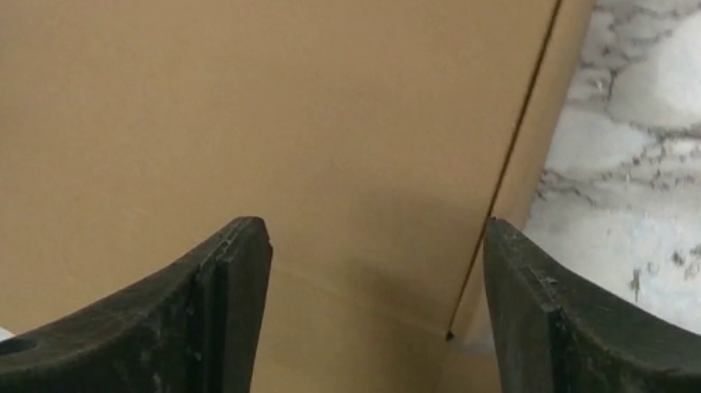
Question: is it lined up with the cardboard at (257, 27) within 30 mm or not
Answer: No.

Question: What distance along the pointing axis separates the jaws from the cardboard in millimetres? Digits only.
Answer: 85

